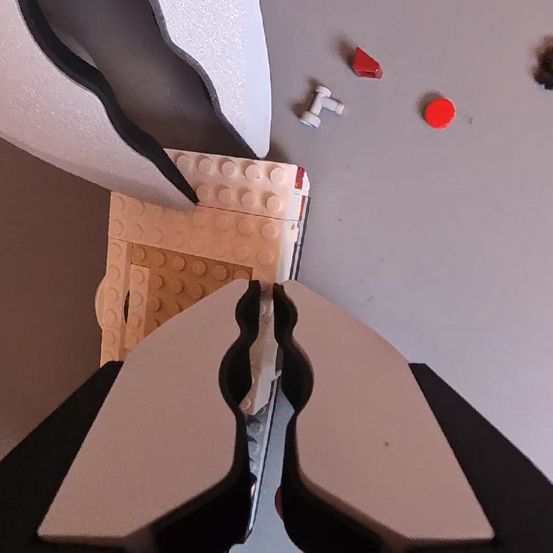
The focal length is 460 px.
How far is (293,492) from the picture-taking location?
68 millimetres

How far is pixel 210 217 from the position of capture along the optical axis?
14.7 centimetres

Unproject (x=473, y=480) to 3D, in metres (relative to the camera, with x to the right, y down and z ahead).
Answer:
(0.030, 0.032, 0.070)

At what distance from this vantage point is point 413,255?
0.150 metres

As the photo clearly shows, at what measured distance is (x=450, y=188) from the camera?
0.145 meters

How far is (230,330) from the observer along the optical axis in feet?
0.339

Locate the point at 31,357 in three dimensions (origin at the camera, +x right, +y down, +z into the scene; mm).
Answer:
(-117, 39, 213)

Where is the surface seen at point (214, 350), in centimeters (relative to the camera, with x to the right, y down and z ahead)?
(-1.4, 1.6, 9.8)

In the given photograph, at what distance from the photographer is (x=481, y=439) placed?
0.253ft

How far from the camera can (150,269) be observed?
158 mm

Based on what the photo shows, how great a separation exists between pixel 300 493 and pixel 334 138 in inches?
4.65

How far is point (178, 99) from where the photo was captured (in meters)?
0.174

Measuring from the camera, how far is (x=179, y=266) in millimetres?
153
